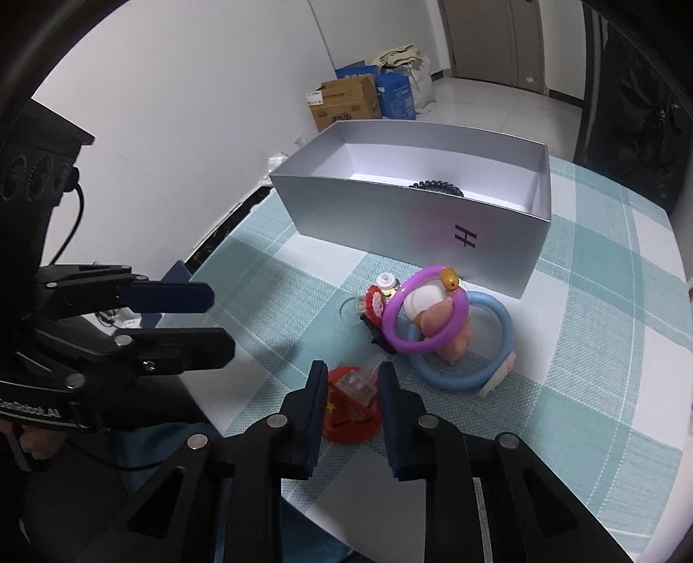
Q: Which is nearer to the camera, would you say: point (436, 140) or point (242, 194)?
A: Point (436, 140).
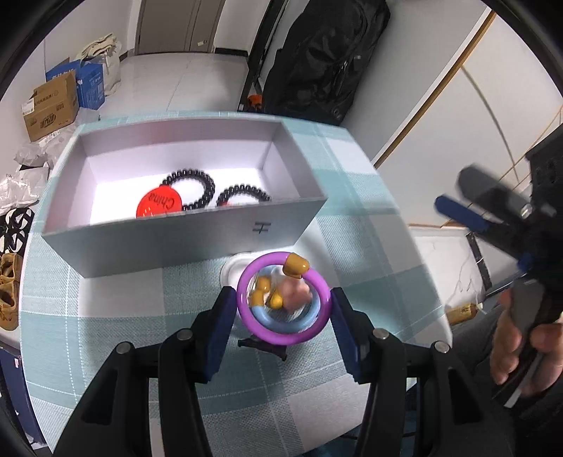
Q: Which is nearer to the camera, would you say: point (374, 248) or point (219, 279)?
A: Point (219, 279).
